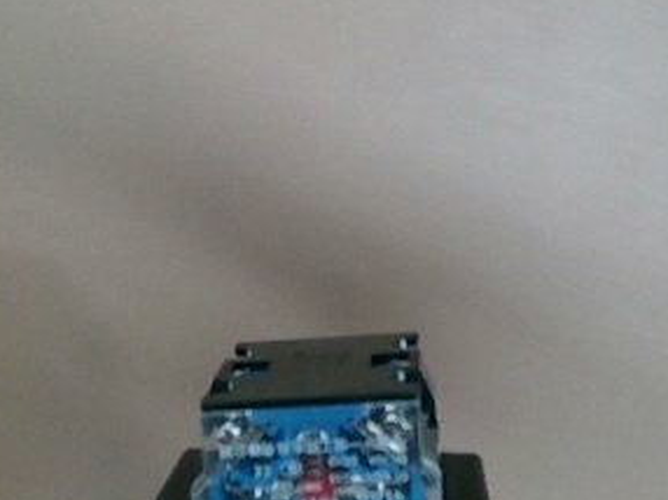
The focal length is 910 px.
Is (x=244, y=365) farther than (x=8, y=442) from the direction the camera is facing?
No

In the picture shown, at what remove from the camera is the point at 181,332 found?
0.40 metres

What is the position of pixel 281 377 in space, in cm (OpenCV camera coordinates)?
(-0.8, 2.0, 14.7)

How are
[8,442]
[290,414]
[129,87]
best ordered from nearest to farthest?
1. [290,414]
2. [129,87]
3. [8,442]

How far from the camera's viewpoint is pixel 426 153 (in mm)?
367

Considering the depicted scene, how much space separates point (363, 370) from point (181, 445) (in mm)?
270

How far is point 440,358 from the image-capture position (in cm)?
37.8

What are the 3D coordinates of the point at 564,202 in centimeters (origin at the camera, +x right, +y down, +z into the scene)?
(9.3, -2.0, 36.0)

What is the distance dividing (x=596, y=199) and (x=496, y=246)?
4.5 cm

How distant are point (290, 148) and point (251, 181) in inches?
0.86

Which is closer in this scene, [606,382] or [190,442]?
[606,382]

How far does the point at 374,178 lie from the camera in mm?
372

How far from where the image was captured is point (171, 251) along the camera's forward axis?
39.1 cm

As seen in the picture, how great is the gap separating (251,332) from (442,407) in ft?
0.28

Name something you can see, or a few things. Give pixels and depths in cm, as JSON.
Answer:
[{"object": "button", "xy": [316, 491], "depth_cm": 13.8}]

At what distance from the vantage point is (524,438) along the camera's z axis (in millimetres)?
376

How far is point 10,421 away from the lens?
41.3 cm

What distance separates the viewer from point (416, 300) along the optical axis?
0.38 m
